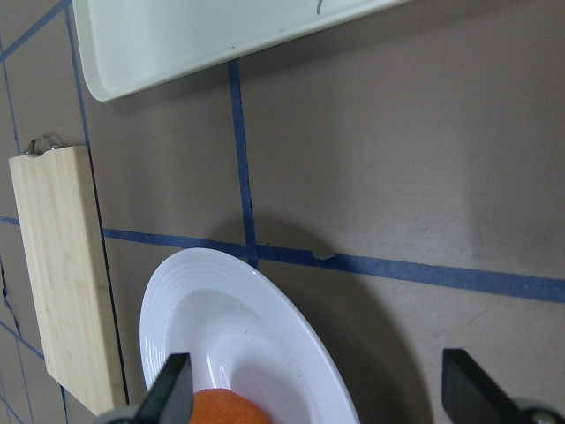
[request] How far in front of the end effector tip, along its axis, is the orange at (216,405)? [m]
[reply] 0.101 metres
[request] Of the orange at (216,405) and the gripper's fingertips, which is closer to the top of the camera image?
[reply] the gripper's fingertips
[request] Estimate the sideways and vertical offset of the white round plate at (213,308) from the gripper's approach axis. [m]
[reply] 0.063 metres left, 0.025 metres down
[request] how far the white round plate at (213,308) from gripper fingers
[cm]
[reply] 14.6 centimetres
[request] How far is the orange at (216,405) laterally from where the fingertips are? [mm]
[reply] 57 millimetres left
